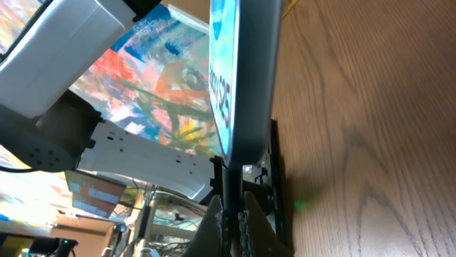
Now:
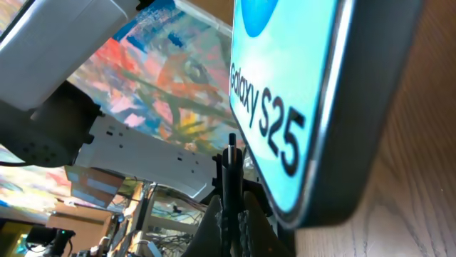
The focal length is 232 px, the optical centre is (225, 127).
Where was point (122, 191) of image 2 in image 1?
[123, 200]
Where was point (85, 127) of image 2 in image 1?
[87, 132]
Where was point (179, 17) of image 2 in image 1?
[174, 26]
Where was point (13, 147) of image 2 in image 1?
[20, 153]
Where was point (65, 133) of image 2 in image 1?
[68, 139]
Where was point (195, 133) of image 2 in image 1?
[194, 140]
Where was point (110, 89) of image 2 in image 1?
[109, 99]
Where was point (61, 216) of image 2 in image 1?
[63, 228]
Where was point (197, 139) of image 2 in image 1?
[196, 145]
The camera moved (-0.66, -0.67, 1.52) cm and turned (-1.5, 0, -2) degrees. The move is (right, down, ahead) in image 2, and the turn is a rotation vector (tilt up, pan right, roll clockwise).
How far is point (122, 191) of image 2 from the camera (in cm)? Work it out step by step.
Same point in image 1: (123, 200)
Lens distortion: small
Without the rotation = (123, 200) rotated by (1.5, 0, 2) degrees = (121, 190)
Disparity in x = 121 - 122 = -1 px, too small to triangulate
Estimated depth ≈ 202.1 cm
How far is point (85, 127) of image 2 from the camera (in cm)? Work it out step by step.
Same point in image 1: (87, 132)
Lens distortion: small
Without the rotation = (87, 132) rotated by (1.5, 0, 2) degrees = (87, 121)
Disparity in y = 121 - 127 = -6 px, too small to triangulate
Estimated depth ≈ 28.1 cm
